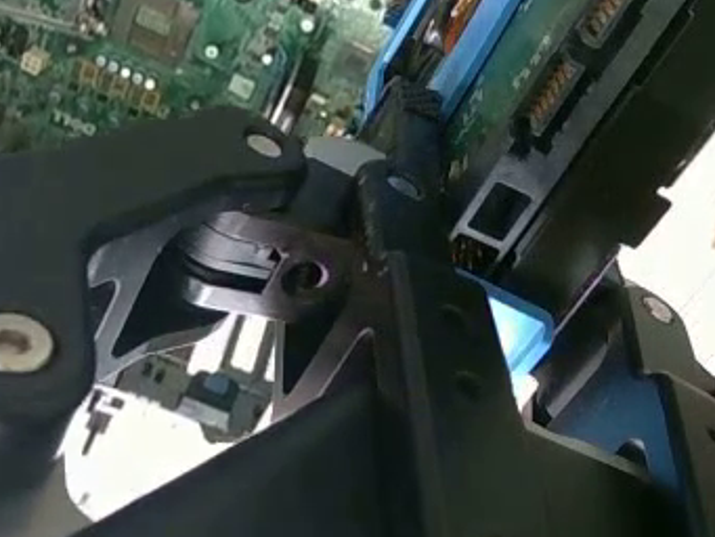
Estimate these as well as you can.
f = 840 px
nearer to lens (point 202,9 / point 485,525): Point 485,525.
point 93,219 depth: 0.085 m.
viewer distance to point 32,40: 0.478 m.
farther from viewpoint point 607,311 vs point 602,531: Point 607,311.
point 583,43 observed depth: 0.109 m.
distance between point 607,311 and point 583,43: 0.042 m.
